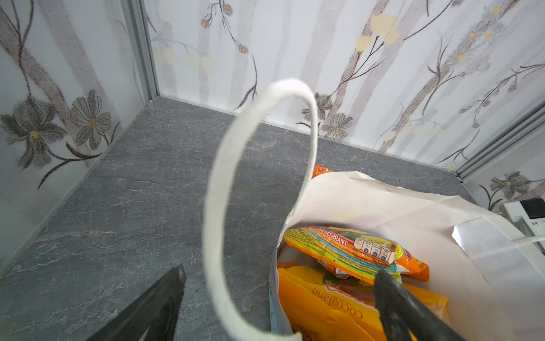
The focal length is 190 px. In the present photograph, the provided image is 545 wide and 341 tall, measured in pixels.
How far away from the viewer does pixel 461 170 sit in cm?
80.0

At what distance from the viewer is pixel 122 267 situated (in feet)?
0.94

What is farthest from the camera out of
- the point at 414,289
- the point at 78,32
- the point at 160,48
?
the point at 160,48

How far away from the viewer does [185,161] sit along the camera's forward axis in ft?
1.43

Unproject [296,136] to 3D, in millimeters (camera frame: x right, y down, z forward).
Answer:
(58, -98, 619)

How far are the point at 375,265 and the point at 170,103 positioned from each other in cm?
60.4

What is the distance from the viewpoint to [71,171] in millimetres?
368

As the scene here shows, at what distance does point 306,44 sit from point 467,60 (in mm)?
457

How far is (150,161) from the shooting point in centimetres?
41.0

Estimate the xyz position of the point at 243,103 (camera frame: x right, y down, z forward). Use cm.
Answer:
(-11.2, -19.5, 61.0)

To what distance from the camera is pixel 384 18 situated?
18.41 inches

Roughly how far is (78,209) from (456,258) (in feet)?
1.79

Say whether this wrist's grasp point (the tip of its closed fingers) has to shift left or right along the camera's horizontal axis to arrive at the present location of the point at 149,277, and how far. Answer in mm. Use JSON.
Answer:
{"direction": "left", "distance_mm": 196}

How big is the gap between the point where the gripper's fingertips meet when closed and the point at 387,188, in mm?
131

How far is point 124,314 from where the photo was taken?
64 millimetres

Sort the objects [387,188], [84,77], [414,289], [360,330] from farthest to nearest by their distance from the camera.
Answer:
[84,77], [414,289], [387,188], [360,330]

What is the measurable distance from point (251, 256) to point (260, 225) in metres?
0.06

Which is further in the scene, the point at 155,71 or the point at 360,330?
the point at 155,71

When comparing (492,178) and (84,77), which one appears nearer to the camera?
(84,77)

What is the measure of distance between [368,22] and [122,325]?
62.7 centimetres

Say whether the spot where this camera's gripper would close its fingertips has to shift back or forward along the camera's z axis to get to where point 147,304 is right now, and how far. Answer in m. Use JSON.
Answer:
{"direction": "back", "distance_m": 0.024}

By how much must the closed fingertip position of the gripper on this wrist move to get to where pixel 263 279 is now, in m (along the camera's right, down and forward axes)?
(-0.026, 0.129, 0.237)

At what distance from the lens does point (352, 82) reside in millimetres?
572

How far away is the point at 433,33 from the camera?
1.610ft

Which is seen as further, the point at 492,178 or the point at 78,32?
the point at 492,178

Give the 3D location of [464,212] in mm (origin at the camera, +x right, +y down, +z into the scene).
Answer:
(180, 40, 184)

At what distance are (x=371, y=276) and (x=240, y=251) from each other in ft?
0.77
